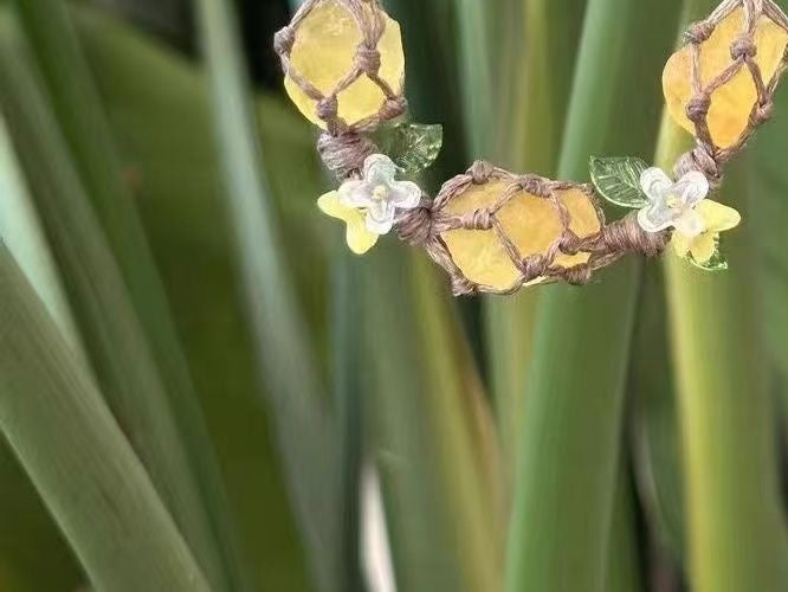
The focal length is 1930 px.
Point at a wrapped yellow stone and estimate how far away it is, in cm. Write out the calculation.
Position in the image: (516, 226)
Edge pixels: (444, 243), (598, 212)
Apparent span = √((598 - 444)² + (243 - 212)²) = 157 px
True span ≈ 1.8 cm
Depth = focal length · true span / apparent span = 1930 · 1.8 / 157 = 22.1 cm
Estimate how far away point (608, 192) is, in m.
0.23
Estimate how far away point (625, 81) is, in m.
0.27
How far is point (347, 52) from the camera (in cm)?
22.2
